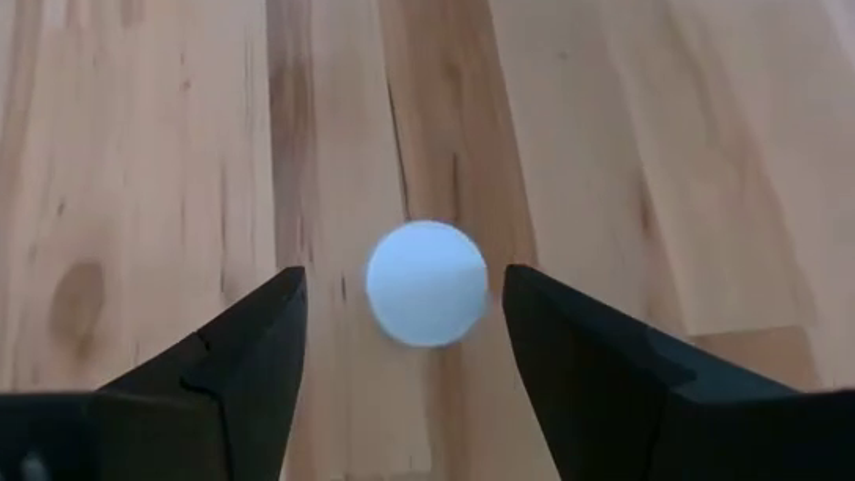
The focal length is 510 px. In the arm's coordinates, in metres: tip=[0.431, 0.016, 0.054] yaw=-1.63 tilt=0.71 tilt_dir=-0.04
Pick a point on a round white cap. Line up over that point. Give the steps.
Round white cap: pixel (428, 282)
Spot straight below the gripper: (414, 284)
Error right in the image ≈ 0.003 m
Error up in the image ≈ 0.000 m
Image right, in the arm's axes = (cos(yaw), sin(yaw)) = (cos(-1.63), sin(-1.63)) = (-0.059, -0.998)
Image up, in the arm's axes = (-sin(yaw), cos(yaw)) = (0.998, -0.059)
Move = error right * image right + error up * image up = 0.003 * (-0.059, -0.998) + 0.000 * (0.998, -0.059) = (0.000, -0.003) m
New position = tip + move = (0.431, 0.016) + (0.000, -0.003) = (0.431, 0.013) m
Length of the move = sqrt(0.000^2 + (-0.003)^2) = 0.003 m
Lined up already (within 0.02 m)? 0.003 < 0.02, so yes
